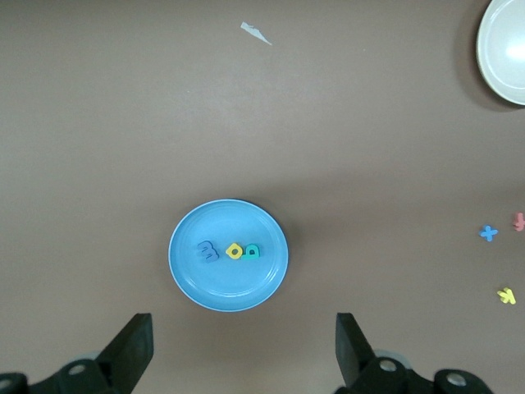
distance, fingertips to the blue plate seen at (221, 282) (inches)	16
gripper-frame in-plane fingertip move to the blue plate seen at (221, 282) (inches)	left 3 and down 5
